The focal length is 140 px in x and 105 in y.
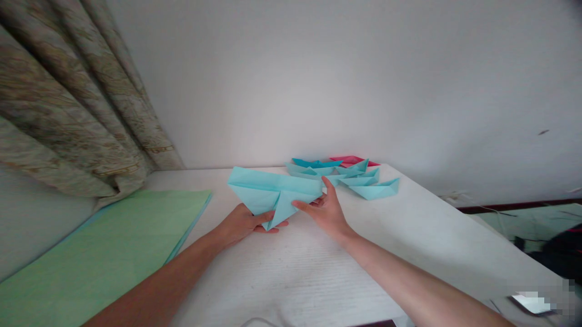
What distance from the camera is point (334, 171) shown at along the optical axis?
0.50 metres

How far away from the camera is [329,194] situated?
11.84 inches

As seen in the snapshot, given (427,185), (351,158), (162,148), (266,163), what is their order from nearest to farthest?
(162,148)
(351,158)
(266,163)
(427,185)

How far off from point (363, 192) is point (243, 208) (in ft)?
1.06

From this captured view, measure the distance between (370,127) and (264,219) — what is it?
2.420 feet

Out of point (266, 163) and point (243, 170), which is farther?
point (266, 163)

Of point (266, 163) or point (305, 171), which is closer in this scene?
point (305, 171)

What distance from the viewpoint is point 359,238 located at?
0.24 meters

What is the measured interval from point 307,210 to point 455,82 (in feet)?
4.04

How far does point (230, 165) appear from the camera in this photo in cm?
68.3

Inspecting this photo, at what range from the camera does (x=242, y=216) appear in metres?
0.26

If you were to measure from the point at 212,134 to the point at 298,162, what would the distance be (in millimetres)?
461

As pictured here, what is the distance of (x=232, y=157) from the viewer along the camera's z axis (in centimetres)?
67.8

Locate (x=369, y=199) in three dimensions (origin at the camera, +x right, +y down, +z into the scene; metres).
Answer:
(0.232, 0.152, 0.396)

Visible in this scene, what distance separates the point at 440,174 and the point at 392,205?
0.91 m

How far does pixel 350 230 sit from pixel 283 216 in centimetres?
12.6

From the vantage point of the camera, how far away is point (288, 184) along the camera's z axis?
1.008 feet

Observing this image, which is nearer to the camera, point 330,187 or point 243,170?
point 243,170

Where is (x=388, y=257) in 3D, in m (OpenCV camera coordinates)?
(0.161, 0.207, 0.224)

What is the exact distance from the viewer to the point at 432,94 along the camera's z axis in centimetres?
77.0

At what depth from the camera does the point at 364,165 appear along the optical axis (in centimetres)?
50.4

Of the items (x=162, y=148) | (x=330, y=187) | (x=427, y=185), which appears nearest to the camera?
(x=330, y=187)

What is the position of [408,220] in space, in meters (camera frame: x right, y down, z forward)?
(0.289, 0.195, 0.335)
